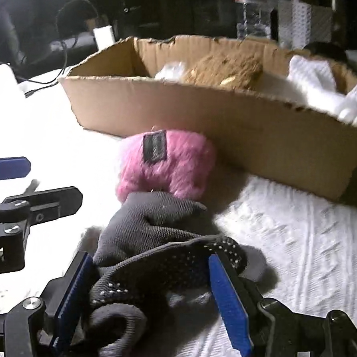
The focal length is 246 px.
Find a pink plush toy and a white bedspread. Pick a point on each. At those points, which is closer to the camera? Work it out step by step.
Pink plush toy: at (165, 165), depth: about 15.7 cm
White bedspread: at (333, 249), depth: about 11.8 cm
Depths: 11.8 < 15.7
Answer: white bedspread
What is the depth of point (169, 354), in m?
0.099
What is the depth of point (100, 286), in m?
0.099
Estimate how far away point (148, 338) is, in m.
0.106
